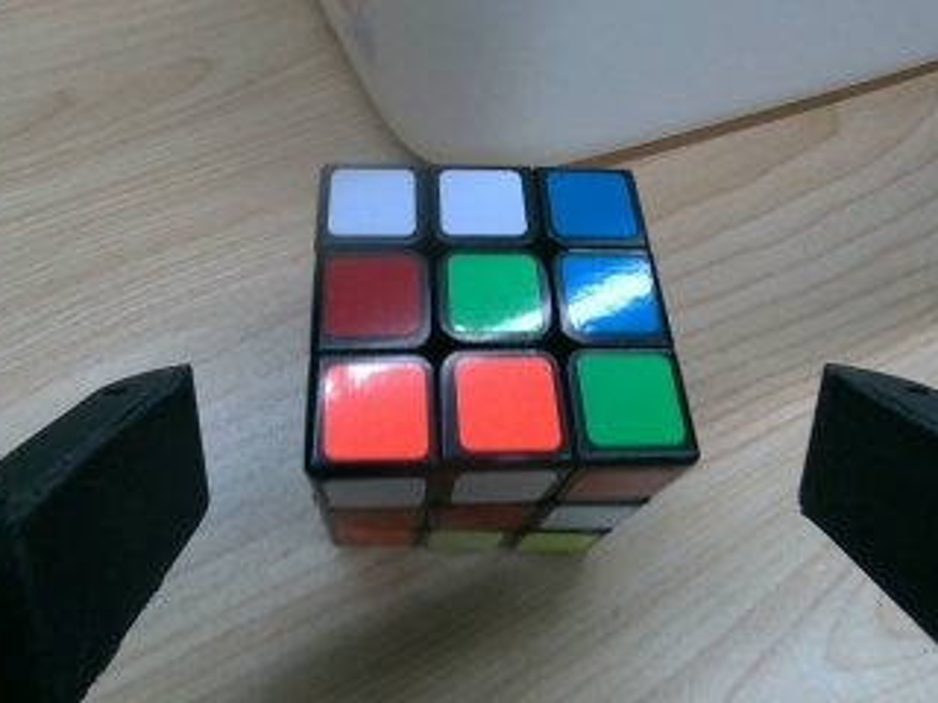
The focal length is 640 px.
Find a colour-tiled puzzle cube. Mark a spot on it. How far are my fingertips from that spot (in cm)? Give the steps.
Where the fingertips would meet: at (494, 394), depth ≈ 11.4 cm
Colour-tiled puzzle cube: at (502, 432), depth ≈ 9.0 cm
Ahead = object depth − fingertip depth = 9.0 − 11.4 = -2.4 cm
Right of the fingertips ≈ -0.1 cm
Down from the fingertips ≈ 0.4 cm
Straight-line distance = √(ahead² + right² + down²) = √((-2.4)² + (-0.1)² + 0.4²) = 2.4 cm
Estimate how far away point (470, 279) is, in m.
0.102
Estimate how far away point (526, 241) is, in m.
0.106
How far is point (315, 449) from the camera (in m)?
0.088
